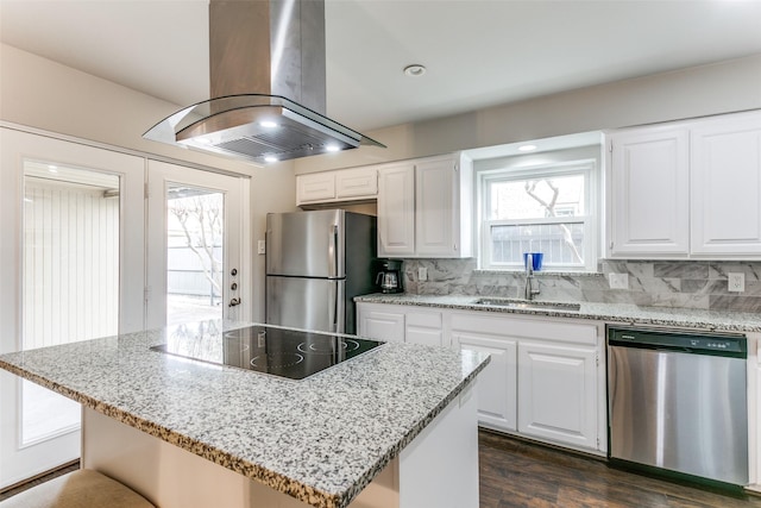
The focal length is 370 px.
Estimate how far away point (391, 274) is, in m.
3.517
